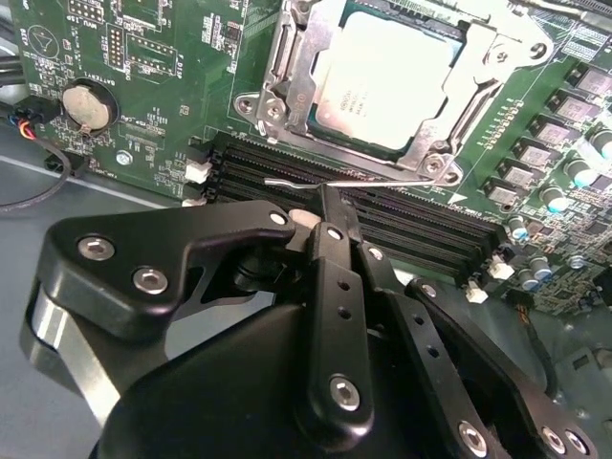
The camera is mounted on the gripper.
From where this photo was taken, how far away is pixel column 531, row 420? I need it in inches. 3.1
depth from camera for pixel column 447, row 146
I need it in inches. 6.1
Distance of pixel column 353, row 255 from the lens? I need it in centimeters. 12.5
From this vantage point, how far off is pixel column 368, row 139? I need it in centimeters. 15.4
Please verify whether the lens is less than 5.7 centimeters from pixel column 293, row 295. no
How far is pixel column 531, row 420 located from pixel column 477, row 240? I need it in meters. 0.118
